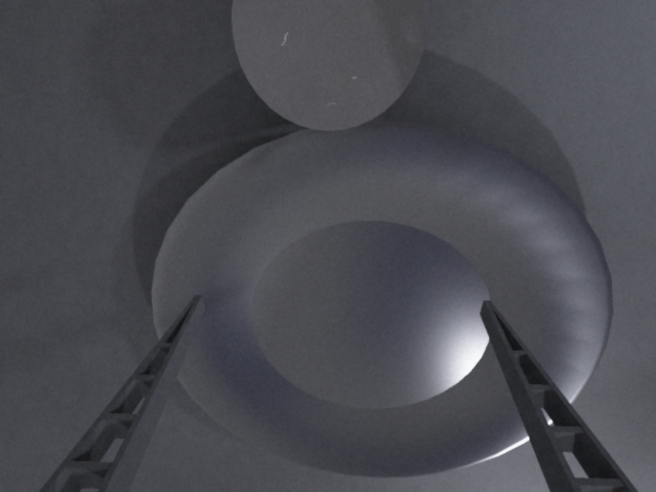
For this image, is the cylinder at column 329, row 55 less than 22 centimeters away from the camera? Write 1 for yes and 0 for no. 1
